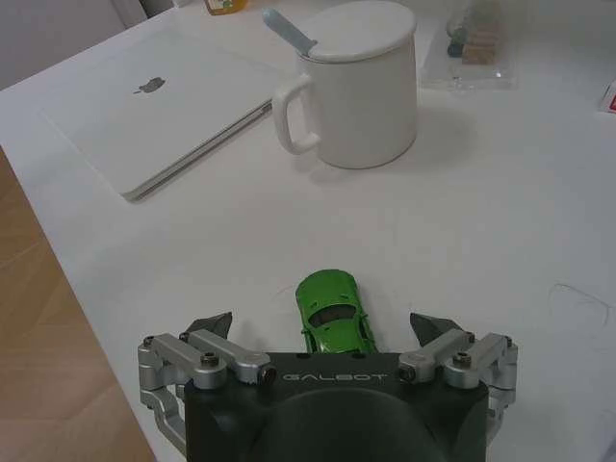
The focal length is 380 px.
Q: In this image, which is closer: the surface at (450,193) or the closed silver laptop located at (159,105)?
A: surface at (450,193)
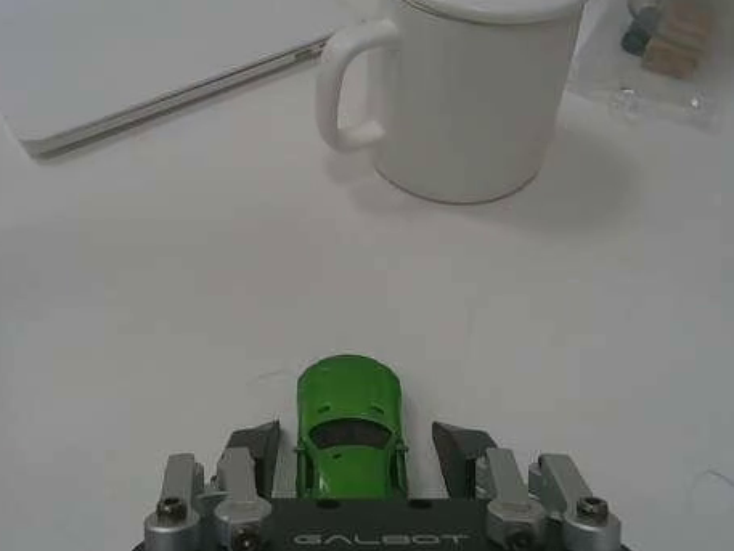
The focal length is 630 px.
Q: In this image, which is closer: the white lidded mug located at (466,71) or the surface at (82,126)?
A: white lidded mug located at (466,71)
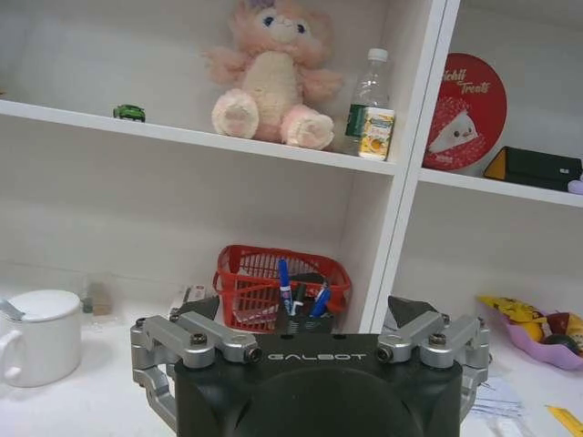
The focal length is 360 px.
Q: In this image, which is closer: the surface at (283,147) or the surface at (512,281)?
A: surface at (283,147)
